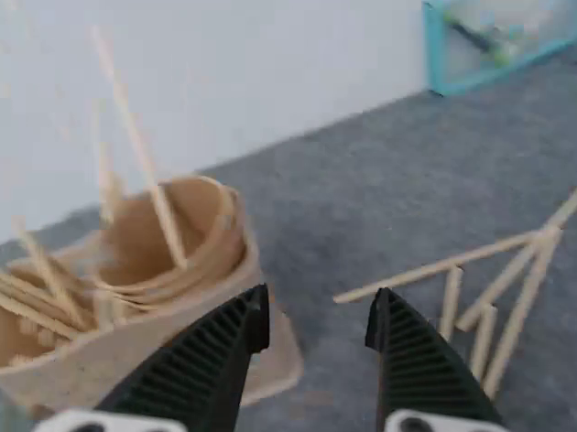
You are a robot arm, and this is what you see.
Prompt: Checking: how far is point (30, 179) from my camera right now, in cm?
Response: About 48.4 centimetres

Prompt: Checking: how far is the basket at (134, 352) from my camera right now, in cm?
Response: About 22.7 centimetres

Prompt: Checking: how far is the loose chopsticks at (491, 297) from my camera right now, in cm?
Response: About 31.7 centimetres

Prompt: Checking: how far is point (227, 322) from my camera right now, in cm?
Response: About 10.8 centimetres

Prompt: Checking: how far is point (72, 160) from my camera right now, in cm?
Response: About 48.4 centimetres

